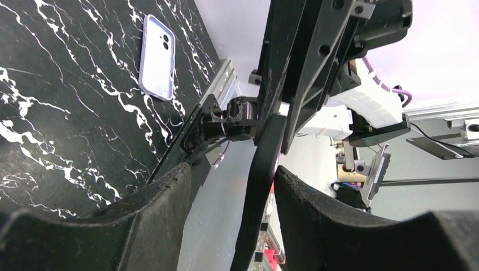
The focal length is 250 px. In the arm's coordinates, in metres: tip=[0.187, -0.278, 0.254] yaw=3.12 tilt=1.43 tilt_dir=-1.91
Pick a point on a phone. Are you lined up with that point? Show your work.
Phone: at (157, 61)
Spot straight below the gripper: (15, 188)
Offset right in the image ~ 0.153 m
Offset up in the image ~ 0.255 m
Image right, in the arm's axes = (cos(yaw), sin(yaw)) = (cos(3.12), sin(3.12)) = (-1.000, 0.022)
Image up, in the arm's axes = (-sin(yaw), cos(yaw)) = (-0.022, -1.000)
Move = offset right * image right + offset up * image up = 0.153 * (-1.000, 0.022) + 0.255 * (-0.022, -1.000) = (-0.159, -0.252) m
Goal = tip + move = (0.187, -0.278) + (-0.159, -0.252) = (0.028, -0.530) m
Distance to move = sqrt((-0.159)**2 + (-0.252)**2) = 0.298 m
Lined up (within 0.02 m)? 0.298 >= 0.02, so no
